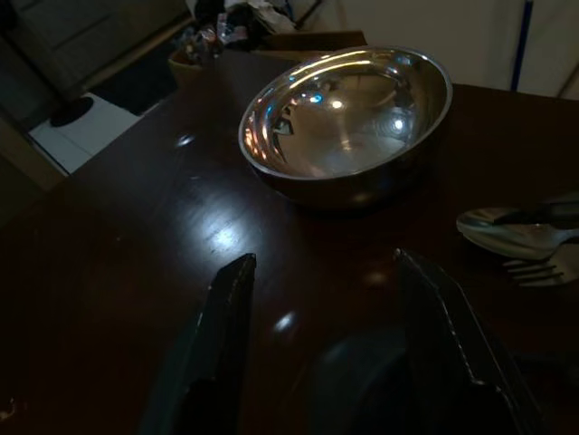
The distance between the camera and point (510,222) comes out to 231 millimeters.
The camera's distance to point (533,28) is greater than its distance to point (266,203) by 582 millimeters.
The camera is separated from point (308,174) by 307 millimeters.
Point (521,236) lies at roughly 227 millimeters from the camera.
Point (179,310) sits 293 millimeters from the camera.
Relative to the camera, point (232,320) sits at a depth of 82 millimeters.
